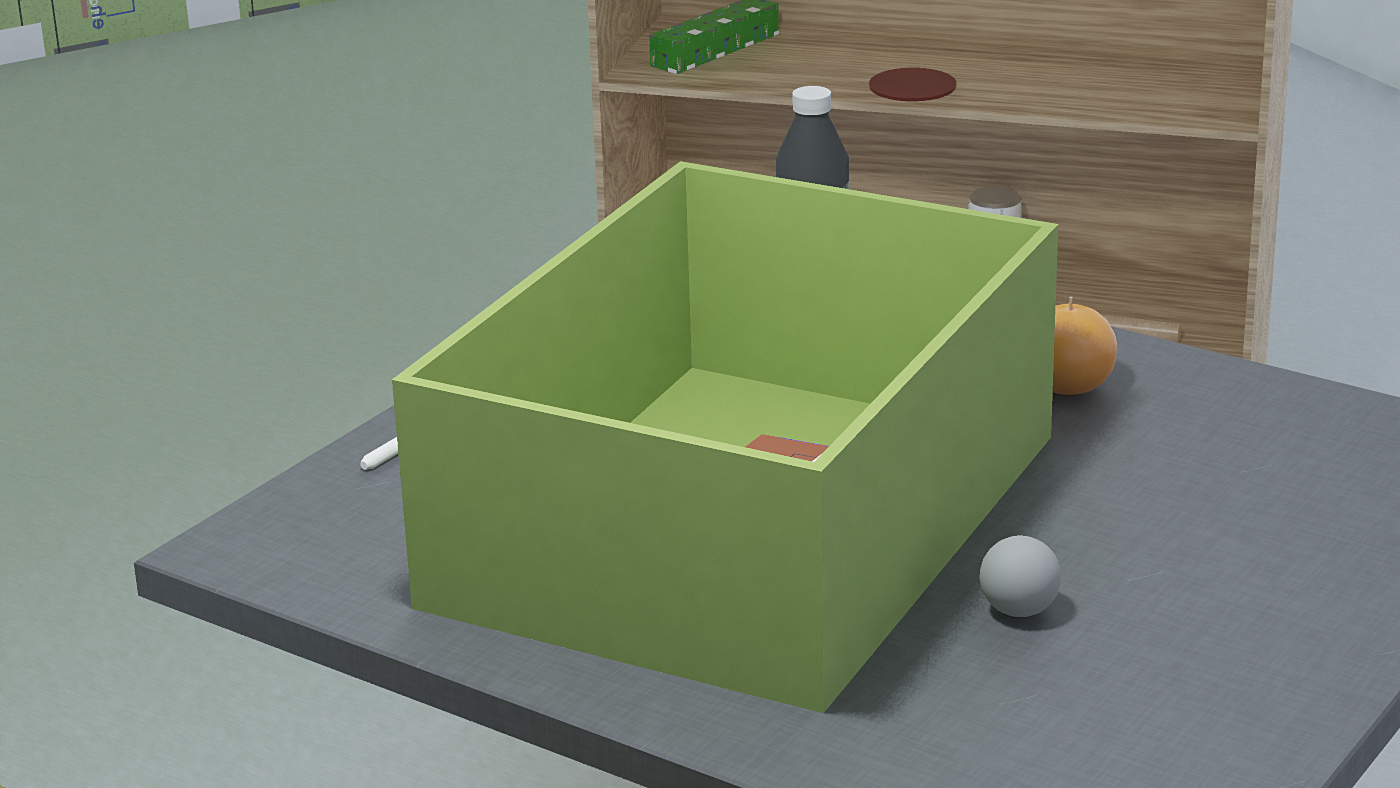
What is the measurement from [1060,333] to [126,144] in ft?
10.342

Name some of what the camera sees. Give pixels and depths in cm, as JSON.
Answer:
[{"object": "ball", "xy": [1020, 576], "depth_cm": 176.0}]

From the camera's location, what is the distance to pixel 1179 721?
167.9cm

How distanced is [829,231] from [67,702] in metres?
1.589

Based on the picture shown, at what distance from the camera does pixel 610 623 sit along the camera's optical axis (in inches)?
68.78

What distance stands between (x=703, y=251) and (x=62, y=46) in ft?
11.559

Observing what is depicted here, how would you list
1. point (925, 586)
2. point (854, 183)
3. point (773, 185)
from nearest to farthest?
point (925, 586) → point (773, 185) → point (854, 183)

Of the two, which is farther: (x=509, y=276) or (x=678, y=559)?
(x=509, y=276)

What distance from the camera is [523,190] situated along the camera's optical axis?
15.245ft

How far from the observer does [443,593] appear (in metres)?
1.803

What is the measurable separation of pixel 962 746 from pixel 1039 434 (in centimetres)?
38.4

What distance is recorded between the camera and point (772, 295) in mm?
2063

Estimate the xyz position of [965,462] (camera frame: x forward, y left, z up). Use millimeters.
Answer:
(1852, -179, -46)

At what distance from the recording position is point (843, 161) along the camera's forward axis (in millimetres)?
2163

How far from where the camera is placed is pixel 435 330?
163.90 inches

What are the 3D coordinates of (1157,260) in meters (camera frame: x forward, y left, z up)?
(3.477, -0.579, 0.169)

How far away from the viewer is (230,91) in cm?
511.4

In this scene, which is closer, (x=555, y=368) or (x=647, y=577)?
(x=647, y=577)
